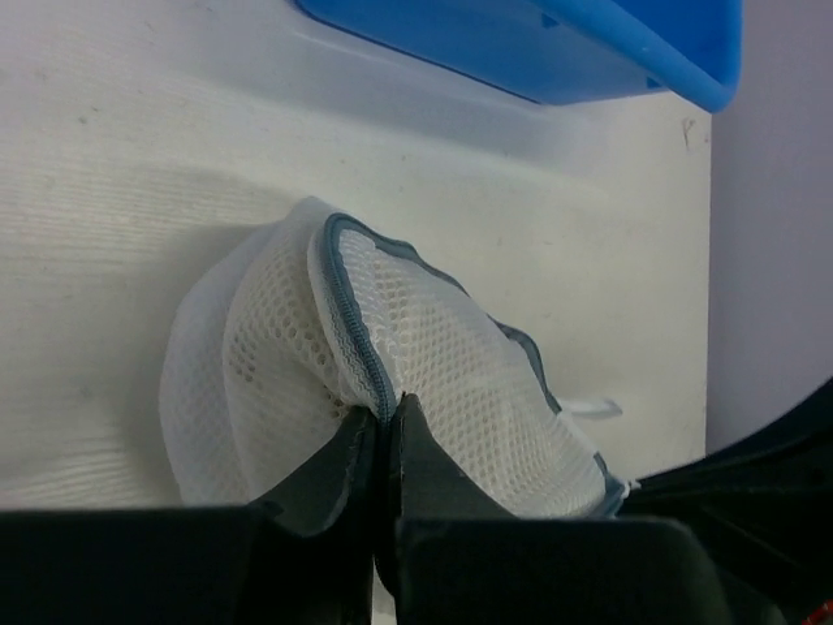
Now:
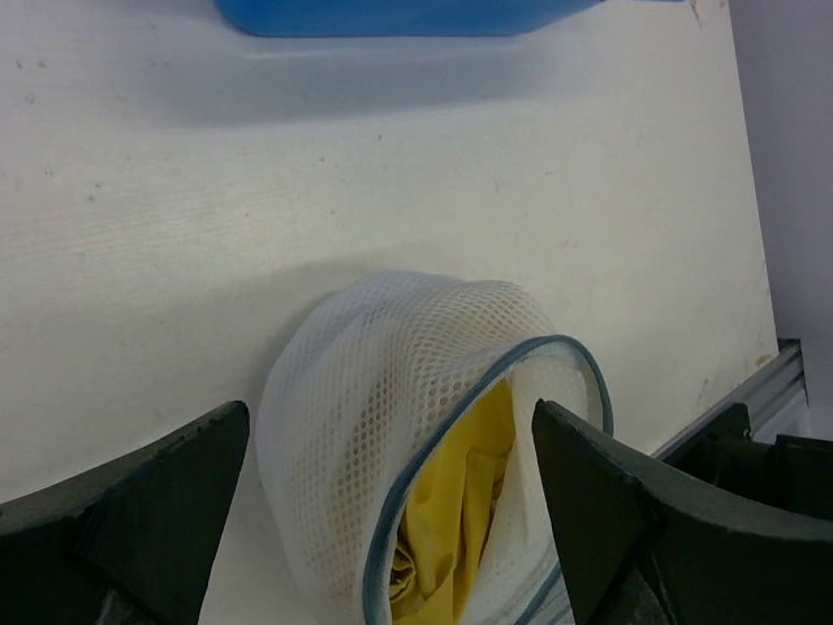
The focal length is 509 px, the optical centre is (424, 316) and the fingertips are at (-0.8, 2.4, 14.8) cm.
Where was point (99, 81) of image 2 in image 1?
[133, 1]
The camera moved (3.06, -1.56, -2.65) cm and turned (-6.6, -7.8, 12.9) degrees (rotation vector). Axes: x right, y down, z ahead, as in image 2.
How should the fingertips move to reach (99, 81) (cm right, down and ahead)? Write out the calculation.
Match in image 1: (133, 1)
Lens distortion: small
With the camera's turn undone = (133, 1) rotated by (6.6, 7.8, -12.9) degrees = (135, 10)
Disparity in y = 10 - 81 = -71 px
Pixels from centre = 10 - 316 = -306 px
Depth = (focal length · move down - pixels from centre · move ahead) / disparity = (509 · (-1.56) - (-306) · (-2.65)) / (-71) = (-794.04 - 810.9) / (-71) = -1604.94 / (-71) = 22.6 cm
Right of the camera ≈ -14.7 cm
Down from the camera ≈ -10.6 cm
From the fingertips = (right, down, depth) - fingertips = (-14.7, -10.6, 22.6) - (-0.8, 2.4, 14.8) = (-13.9, -13.0, 7.8) cm
Would closing now pinch that exact spot? no
